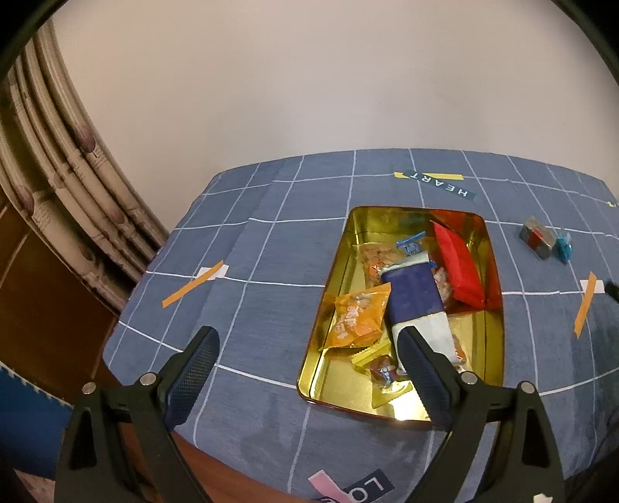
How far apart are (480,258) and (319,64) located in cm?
45.5

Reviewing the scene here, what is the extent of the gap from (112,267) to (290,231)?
86.2 cm

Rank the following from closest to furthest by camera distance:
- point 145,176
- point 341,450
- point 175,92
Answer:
point 341,450, point 175,92, point 145,176

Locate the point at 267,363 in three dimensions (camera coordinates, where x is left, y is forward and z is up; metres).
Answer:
(0.046, 0.250, -0.114)

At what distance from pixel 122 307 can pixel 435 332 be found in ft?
3.55

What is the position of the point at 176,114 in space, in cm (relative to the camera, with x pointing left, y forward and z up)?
(37.2, 49.8, 41.8)

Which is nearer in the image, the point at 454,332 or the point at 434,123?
the point at 454,332

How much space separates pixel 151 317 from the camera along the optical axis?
343mm

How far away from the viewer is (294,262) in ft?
1.10

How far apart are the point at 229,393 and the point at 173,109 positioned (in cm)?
69.4

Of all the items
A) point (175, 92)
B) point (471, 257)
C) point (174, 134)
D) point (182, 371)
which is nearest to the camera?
point (182, 371)

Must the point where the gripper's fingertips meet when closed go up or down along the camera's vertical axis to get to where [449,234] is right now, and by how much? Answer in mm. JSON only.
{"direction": "up", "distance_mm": 68}

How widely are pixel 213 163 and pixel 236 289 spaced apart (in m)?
0.48

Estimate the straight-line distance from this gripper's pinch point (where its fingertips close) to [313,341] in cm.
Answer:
8.2

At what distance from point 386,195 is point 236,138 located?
0.42 metres

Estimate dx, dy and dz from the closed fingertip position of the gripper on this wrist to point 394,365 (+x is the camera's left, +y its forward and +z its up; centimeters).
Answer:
(-7.8, 6.2, -5.8)

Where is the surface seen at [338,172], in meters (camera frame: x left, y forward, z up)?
(-0.061, 0.457, 0.183)

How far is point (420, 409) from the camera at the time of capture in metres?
0.18

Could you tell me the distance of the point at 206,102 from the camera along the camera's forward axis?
0.47 metres

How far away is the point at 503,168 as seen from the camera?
345 millimetres

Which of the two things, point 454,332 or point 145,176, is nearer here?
point 454,332

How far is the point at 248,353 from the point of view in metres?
0.26

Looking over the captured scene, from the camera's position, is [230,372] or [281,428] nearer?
[281,428]

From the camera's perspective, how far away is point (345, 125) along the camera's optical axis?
46.1 centimetres

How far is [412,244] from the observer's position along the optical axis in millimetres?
275

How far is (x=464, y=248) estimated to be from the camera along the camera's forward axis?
0.785 ft

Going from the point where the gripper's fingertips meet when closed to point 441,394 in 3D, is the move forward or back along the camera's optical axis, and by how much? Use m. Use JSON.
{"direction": "back", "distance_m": 0.069}
